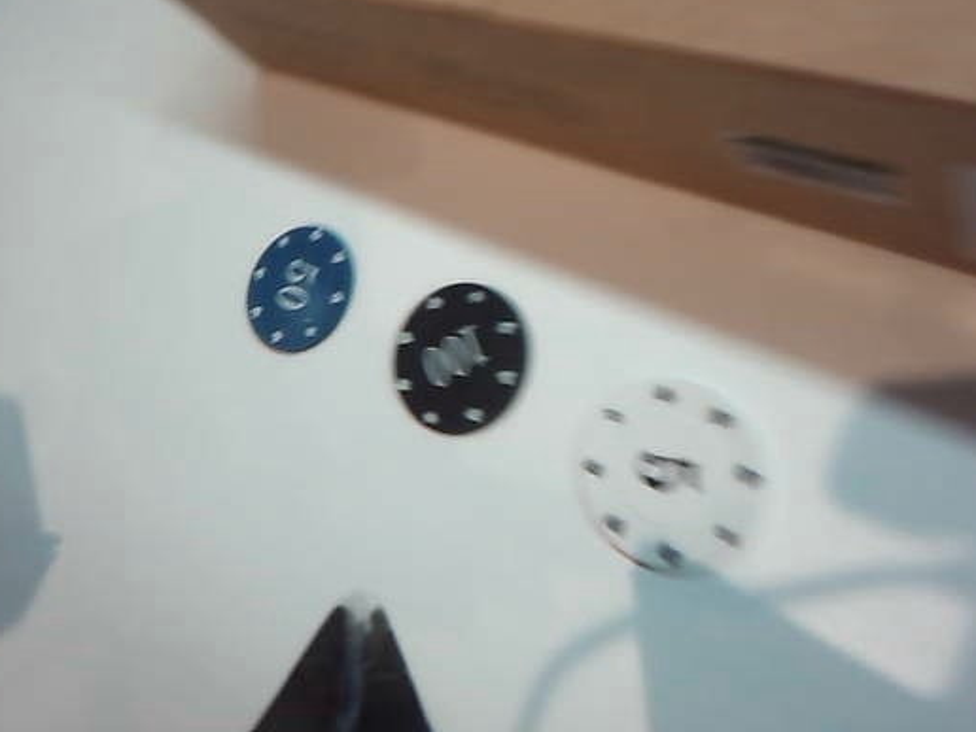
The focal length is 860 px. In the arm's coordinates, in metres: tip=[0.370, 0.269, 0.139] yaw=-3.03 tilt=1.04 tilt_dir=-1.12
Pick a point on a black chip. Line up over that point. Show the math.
Black chip: pixel (462, 358)
Going straight down, the gripper lands at: (642, 628)
Offset right in the picture ≈ -0.041 m
Offset up in the picture ≈ 0.063 m
Picture right, in the arm's axes = (cos(yaw), sin(yaw)) = (cos(-3.03), sin(-3.03)) = (-0.994, -0.111)
Picture up, in the arm's axes = (-sin(yaw), cos(yaw)) = (0.111, -0.994)
Move = offset right × picture right + offset up × picture up = -0.041 × (-0.994, -0.111) + 0.063 × (0.111, -0.994) = (0.048, -0.058) m
Goal = tip + move = (0.370, 0.269) + (0.048, -0.058) = (0.418, 0.211) m
Distance to move = √(0.048² + (-0.058)²) = 0.075 m
Lined up to begin with (within 0.02 m)? 0.075 ≥ 0.02, so no
